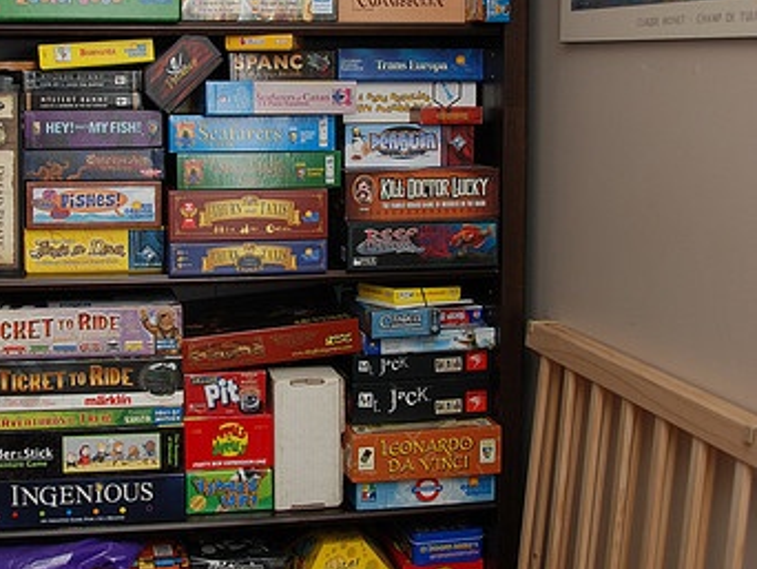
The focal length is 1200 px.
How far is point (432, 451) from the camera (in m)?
2.104
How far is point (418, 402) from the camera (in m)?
2.125
